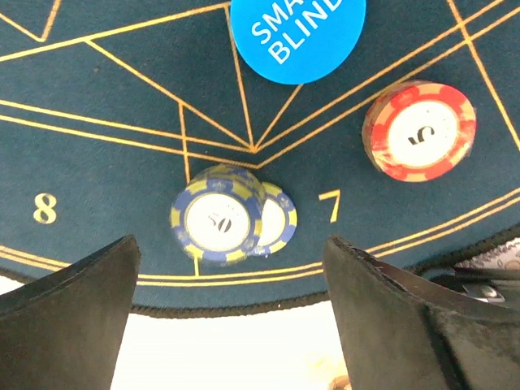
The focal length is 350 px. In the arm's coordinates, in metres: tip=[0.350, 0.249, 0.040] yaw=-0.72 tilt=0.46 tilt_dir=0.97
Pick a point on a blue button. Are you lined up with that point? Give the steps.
Blue button: pixel (296, 36)
Spot straight below the gripper: (230, 237)
Offset right in the image ≈ 0.025 m
Offset up in the image ≈ 0.079 m
Image right, in the arm's axes = (cos(yaw), sin(yaw)) = (cos(-0.72), sin(-0.72)) = (0.752, -0.659)
Image up, in the arm's axes = (-sin(yaw), cos(yaw)) = (0.659, 0.752)
Move = offset right × image right + offset up × image up = 0.025 × (0.752, -0.659) + 0.079 × (0.659, 0.752) = (0.071, 0.043) m
New position = tip + move = (0.350, 0.249) + (0.071, 0.043) = (0.421, 0.292) m
Length of the move = √(0.071² + 0.043²) = 0.083 m
Lined up (within 0.02 m)? 0.083 ≥ 0.02, so no
